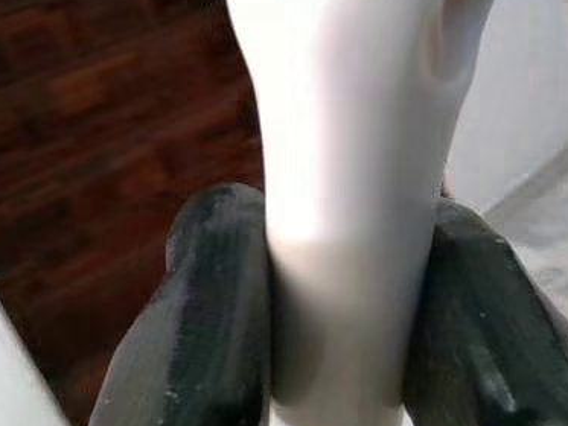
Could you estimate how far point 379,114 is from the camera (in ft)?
0.20

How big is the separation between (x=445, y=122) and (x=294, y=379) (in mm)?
37

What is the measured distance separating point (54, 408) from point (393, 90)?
1009mm

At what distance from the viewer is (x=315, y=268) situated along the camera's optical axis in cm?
7.1

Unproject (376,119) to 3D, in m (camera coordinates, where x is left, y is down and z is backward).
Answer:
(-0.009, -0.009, -0.062)

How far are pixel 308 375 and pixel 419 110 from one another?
0.04 metres

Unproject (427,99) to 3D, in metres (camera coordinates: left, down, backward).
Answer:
(-0.015, -0.012, -0.064)

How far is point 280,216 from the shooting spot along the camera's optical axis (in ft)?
0.23

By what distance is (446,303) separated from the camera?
0.229 feet

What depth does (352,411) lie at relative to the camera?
3.31 inches

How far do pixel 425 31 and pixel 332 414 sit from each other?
51 millimetres

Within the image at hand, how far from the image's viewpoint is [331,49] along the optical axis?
58 millimetres

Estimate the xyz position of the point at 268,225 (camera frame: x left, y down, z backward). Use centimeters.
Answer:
(0.2, 0.1, -7.4)

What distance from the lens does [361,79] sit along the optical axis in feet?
0.20

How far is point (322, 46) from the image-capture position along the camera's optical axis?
5.9cm

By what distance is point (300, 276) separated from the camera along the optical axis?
0.07 m
